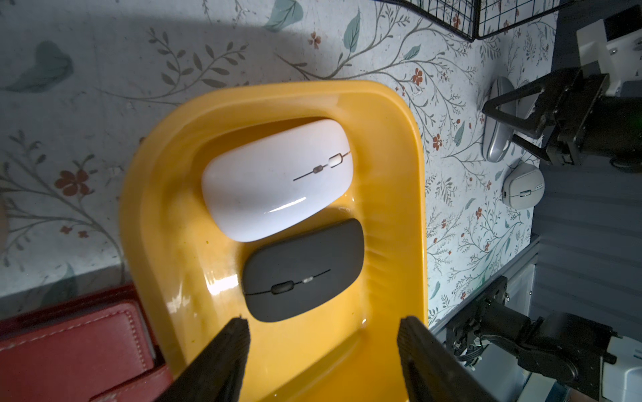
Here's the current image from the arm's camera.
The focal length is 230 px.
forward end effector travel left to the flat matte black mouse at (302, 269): 58 millimetres.
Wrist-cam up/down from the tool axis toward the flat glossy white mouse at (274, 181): Up.
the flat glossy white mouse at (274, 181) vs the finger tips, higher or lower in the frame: Higher.
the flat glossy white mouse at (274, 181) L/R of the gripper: Left.
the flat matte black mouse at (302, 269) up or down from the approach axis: Down.
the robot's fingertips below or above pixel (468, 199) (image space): Below.
